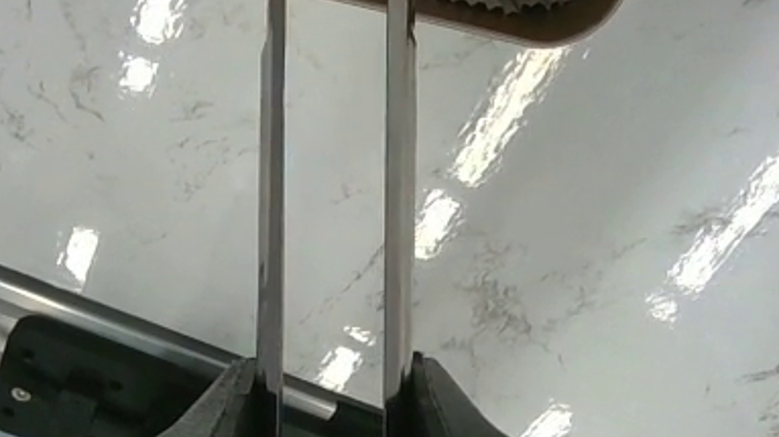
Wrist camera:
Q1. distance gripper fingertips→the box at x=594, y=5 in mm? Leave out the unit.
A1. 132

